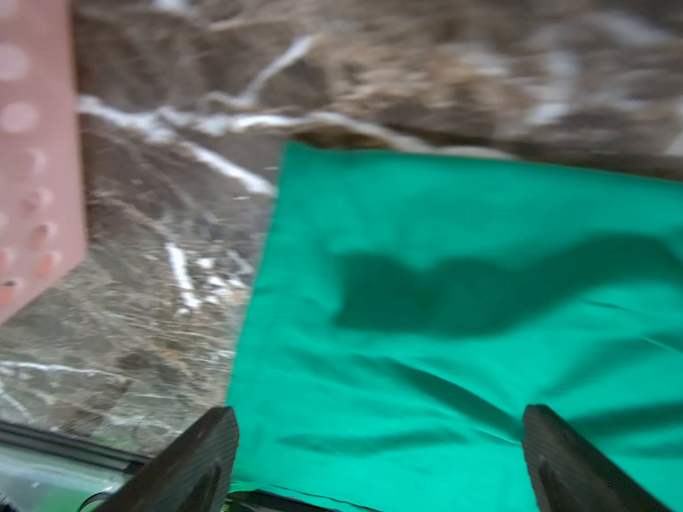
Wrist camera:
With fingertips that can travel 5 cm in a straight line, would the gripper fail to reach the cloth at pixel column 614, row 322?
yes

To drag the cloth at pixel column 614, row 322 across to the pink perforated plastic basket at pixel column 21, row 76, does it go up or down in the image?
up

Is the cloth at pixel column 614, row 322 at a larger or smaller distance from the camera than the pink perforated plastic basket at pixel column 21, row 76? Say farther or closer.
farther

